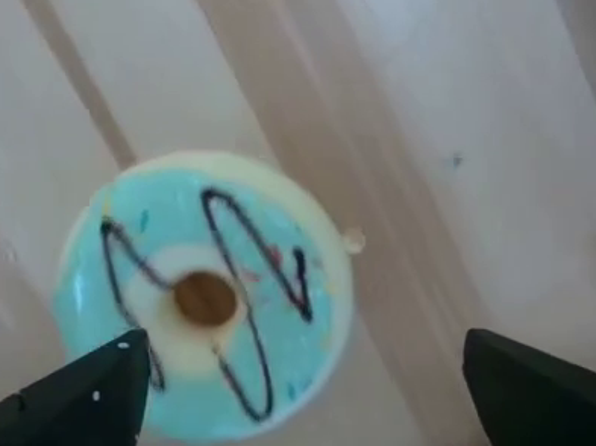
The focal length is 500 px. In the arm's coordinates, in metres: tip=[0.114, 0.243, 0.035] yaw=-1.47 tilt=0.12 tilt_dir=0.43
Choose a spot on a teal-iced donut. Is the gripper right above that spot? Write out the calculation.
Teal-iced donut: at (207, 298)
Going straight down, the gripper lands at: (305, 320)
Error right in the image ≈ -0.026 m
Error up in the image ≈ 0.004 m
Image right, in the arm's axes = (cos(yaw), sin(yaw)) = (cos(-1.47), sin(-1.47)) = (0.101, -0.995)
Image up, in the arm's axes = (-sin(yaw), cos(yaw)) = (0.995, 0.101)
Move = error right × image right + error up × image up = -0.026 × (0.101, -0.995) + 0.004 × (0.995, 0.101) = (0.001, 0.026) m
Goal = tip + move = (0.114, 0.243) + (0.001, 0.026) = (0.115, 0.269) m
Length of the move = √(0.001² + 0.026²) = 0.026 m
Lined up (within 0.02 m)? 0.026 ≥ 0.02, so no
